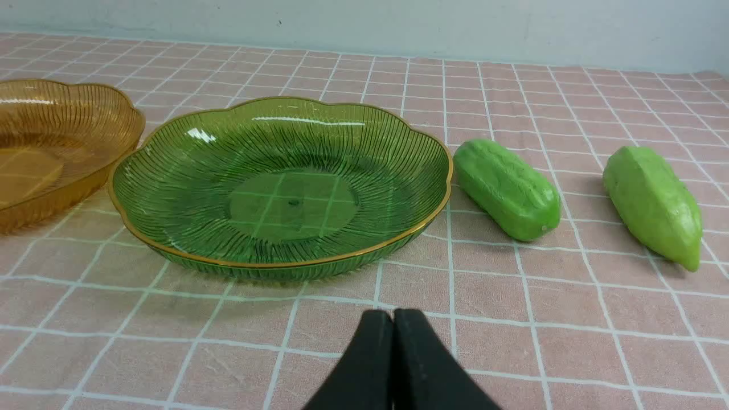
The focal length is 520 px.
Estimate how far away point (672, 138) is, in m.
0.549
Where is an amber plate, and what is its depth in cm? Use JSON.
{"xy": [72, 126], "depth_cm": 47.6}
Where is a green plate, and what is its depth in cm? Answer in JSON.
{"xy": [274, 189], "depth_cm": 43.2}
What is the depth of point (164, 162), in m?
0.410
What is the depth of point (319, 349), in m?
0.298
